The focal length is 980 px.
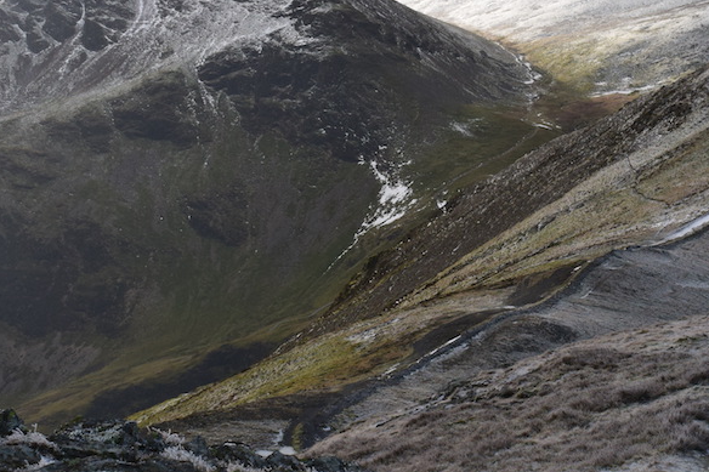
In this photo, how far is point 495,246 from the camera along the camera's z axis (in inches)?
2831

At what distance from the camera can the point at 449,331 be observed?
41.2 metres

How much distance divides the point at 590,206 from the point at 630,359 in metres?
38.4

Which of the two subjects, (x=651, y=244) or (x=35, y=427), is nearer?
(x=35, y=427)

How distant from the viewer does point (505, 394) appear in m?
29.6

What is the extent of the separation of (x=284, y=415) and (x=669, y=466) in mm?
17224

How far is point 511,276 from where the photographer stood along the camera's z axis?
52262 millimetres

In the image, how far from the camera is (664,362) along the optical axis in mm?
28024

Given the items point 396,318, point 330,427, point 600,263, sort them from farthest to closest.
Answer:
point 396,318 → point 600,263 → point 330,427

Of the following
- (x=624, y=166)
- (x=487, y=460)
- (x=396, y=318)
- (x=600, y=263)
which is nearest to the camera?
(x=487, y=460)

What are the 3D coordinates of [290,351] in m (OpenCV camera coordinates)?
(-4.39, 8.22, 72.01)

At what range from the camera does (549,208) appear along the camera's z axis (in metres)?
75.5

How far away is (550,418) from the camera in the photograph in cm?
2592

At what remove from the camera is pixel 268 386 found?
53.8m

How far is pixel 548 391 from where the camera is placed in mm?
28437

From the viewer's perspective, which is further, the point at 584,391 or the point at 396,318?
the point at 396,318

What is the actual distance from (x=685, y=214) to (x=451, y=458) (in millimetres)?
33074

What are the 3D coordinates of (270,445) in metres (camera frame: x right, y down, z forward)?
(-2.55, 6.53, 31.61)

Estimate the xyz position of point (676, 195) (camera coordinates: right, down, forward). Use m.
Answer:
(19.90, -2.43, 58.92)

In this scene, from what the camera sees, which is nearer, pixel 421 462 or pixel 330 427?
pixel 421 462

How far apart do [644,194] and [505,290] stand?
63.8 feet

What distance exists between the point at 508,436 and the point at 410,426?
4573 millimetres

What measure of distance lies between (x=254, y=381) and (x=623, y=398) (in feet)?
122
